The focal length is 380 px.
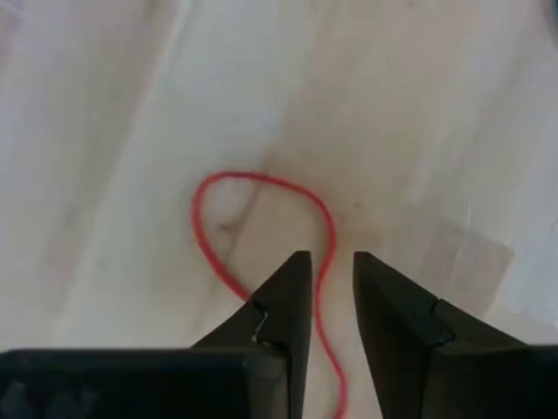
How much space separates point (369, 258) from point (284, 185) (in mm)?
39

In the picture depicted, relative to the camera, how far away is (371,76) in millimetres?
120

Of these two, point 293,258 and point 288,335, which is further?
point 293,258

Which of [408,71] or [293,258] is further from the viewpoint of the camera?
[408,71]

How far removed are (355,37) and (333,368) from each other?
0.110m

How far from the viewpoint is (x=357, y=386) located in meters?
0.129

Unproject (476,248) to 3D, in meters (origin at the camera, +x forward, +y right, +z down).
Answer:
(0.123, 0.067, 0.013)

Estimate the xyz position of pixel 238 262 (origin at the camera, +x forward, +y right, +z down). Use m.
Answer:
(0.127, -0.013, 0.018)

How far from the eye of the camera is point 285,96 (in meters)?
0.122

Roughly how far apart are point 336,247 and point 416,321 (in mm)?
60

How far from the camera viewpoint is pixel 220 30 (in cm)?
12.1

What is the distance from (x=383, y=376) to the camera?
3.22 inches

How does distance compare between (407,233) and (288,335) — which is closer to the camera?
(288,335)

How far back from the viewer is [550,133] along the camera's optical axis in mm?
119

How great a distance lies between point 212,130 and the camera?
0.405 ft

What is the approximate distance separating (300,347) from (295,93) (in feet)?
0.264

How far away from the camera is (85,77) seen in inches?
4.87
